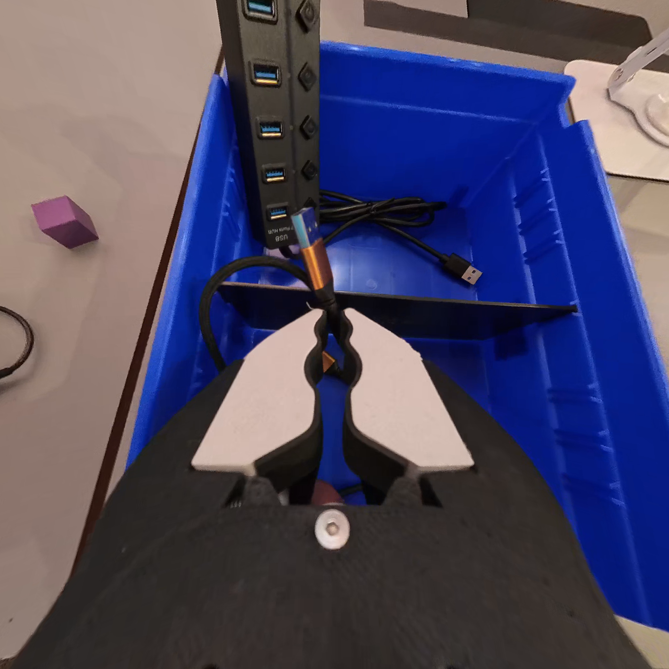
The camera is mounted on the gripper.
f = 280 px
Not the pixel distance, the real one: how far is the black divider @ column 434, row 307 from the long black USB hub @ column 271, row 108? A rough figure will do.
14 centimetres
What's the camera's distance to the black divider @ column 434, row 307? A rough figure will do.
16 centimetres
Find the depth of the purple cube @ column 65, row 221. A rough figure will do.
21 centimetres
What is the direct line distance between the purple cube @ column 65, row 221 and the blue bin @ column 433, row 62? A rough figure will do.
28 centimetres
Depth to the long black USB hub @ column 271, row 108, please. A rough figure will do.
15 centimetres
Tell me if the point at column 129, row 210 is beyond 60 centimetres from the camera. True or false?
False
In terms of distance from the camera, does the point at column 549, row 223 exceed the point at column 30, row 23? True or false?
False
